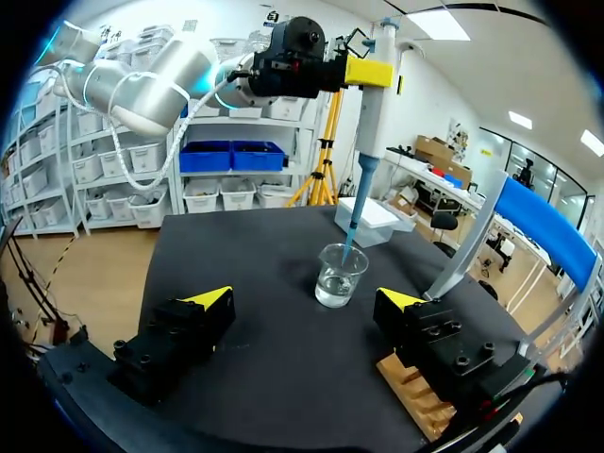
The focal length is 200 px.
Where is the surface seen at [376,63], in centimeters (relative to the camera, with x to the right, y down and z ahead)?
(5.7, -12.8, 11.7)

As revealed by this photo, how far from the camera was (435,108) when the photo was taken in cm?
260.4

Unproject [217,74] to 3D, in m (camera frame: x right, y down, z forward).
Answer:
(-0.146, -0.242, 0.238)

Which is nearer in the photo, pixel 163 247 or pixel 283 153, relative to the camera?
pixel 163 247

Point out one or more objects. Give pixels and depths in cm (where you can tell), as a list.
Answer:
- bench [274, 386]: 16.6 cm
- beaker [339, 276]
- pipette [375, 113]: 15.1 cm

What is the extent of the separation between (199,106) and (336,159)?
2345 mm

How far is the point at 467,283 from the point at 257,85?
1.918ft

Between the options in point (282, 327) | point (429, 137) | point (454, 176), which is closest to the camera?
point (282, 327)

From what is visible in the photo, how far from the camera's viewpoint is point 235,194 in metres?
1.563

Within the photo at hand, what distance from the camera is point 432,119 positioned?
2710 mm

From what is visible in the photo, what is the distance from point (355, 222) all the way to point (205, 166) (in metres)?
1.458

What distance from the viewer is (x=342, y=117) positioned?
2137mm

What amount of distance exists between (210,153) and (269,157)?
46.0 cm

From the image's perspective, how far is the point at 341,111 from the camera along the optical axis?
2.094 m

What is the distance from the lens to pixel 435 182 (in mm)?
1594

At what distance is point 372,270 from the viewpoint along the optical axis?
0.374m

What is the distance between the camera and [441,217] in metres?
1.255

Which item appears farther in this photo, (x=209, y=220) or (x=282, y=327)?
(x=209, y=220)
